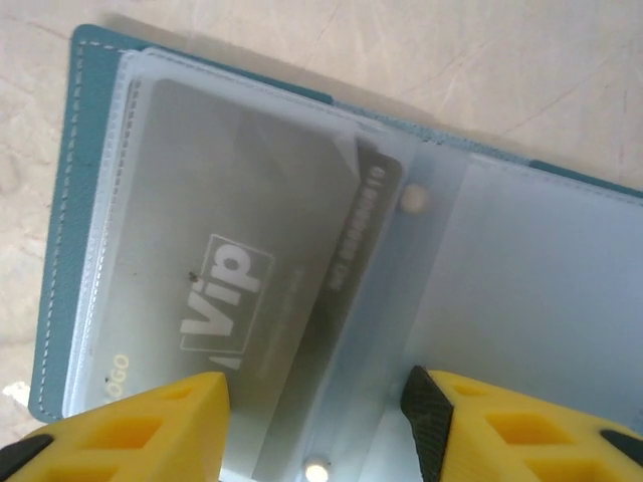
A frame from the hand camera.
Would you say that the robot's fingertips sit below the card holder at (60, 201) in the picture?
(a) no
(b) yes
(b) yes
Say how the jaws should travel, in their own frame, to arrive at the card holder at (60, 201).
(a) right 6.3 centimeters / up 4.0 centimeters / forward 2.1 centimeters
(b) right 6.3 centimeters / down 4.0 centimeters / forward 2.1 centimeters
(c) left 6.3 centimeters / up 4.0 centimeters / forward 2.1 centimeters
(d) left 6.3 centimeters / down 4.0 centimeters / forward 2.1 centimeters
(c) left 6.3 centimeters / up 4.0 centimeters / forward 2.1 centimeters
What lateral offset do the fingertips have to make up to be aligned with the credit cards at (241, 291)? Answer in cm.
left 1.9 centimeters
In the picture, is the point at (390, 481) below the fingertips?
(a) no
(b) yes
(b) yes
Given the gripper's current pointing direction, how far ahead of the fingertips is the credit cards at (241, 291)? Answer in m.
0.009 meters
